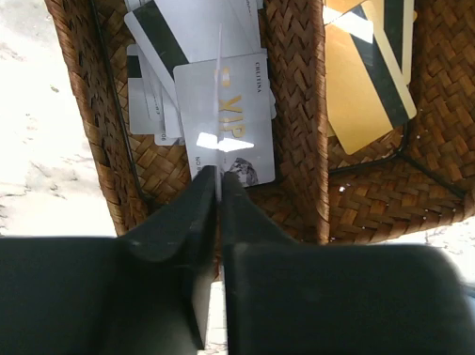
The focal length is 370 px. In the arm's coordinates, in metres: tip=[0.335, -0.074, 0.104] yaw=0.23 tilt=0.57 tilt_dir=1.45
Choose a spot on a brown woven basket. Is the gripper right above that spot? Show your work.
Brown woven basket: pixel (423, 177)
Where the gripper would land: (194, 122)
Offset right in the image ≈ 0.140 m
Offset up in the image ≈ -0.037 m
Image right, in the arm's axes = (cos(yaw), sin(yaw)) = (cos(0.23), sin(0.23)) = (0.974, 0.228)
Image up, in the arm's axes = (-sin(yaw), cos(yaw)) = (-0.228, 0.974)
Move = offset right × image right + offset up × image up = 0.140 × (0.974, 0.228) + (-0.037) × (-0.228, 0.974) = (0.145, -0.004) m
Target = tip + move = (0.335, -0.074) + (0.145, -0.004) = (0.480, -0.078) m
Length of the move = √(0.145² + (-0.004)²) = 0.145 m
Lined up (within 0.02 m)? 0.145 ≥ 0.02, so no
